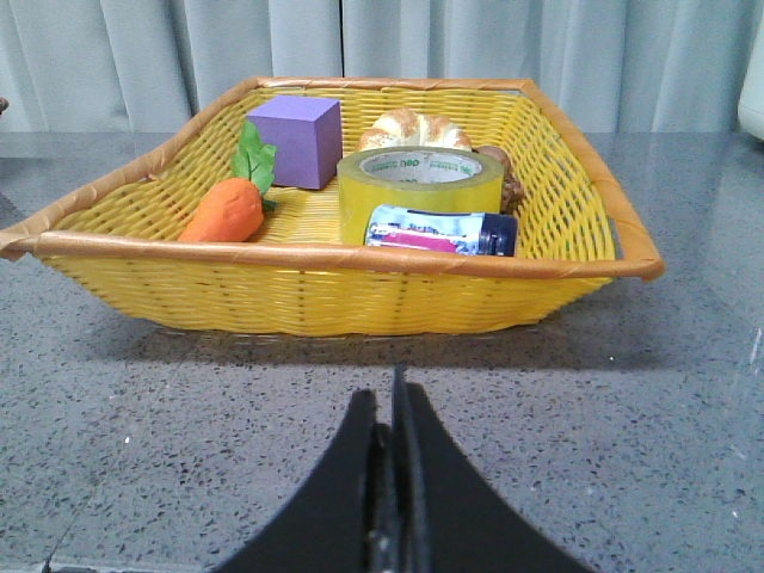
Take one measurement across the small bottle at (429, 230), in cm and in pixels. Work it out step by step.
Real size: about 7.6 cm
Endpoints: (367, 226), (516, 237)
Apparent size = sqrt((516 - 367)^2 + (237 - 226)^2) = 149 px
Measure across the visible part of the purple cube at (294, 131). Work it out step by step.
Real size: about 8.1 cm
Endpoints: (294, 96), (294, 186)
Apparent size = 186 - 96 = 90 px
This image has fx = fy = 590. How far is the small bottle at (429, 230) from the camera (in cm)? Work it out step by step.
Depth = focal length * real size / apparent size = 590 * 7.6 / 149 = 30.1 cm
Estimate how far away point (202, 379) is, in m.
0.28
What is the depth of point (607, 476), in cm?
21.8
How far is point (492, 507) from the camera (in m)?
0.07
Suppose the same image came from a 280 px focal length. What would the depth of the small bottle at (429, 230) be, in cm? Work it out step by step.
Depth = focal length * real size / apparent size = 280 * 7.6 / 149 = 14.3 cm
